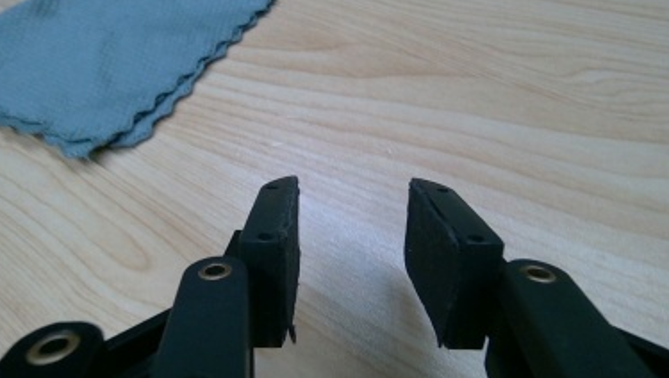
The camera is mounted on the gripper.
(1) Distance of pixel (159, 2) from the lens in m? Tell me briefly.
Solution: Estimated at 0.208 m.
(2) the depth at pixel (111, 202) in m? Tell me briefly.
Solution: Approximately 0.140 m.
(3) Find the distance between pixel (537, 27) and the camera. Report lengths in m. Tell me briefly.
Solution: Roughly 0.182 m from the viewpoint.
